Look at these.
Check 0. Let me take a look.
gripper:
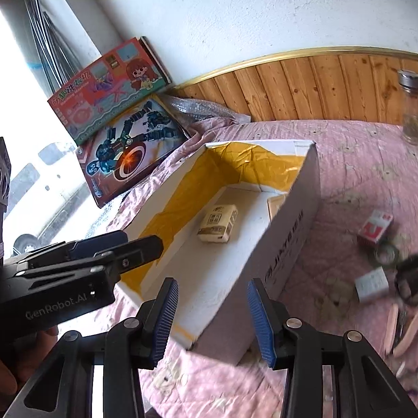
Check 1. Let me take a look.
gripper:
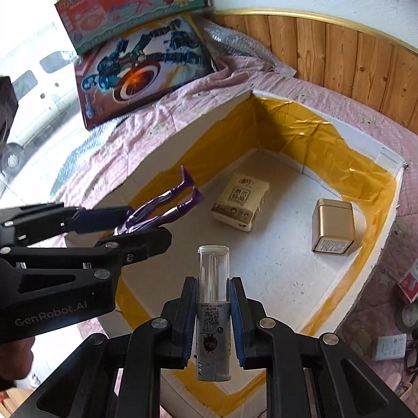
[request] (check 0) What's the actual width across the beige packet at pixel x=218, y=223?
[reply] 0.058 meters
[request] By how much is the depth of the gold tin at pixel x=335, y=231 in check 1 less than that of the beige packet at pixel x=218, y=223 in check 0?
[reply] 0.166 meters
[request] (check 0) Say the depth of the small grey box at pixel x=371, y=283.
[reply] 0.191 meters
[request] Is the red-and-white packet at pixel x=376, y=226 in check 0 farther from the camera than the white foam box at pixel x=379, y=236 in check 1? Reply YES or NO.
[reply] YES
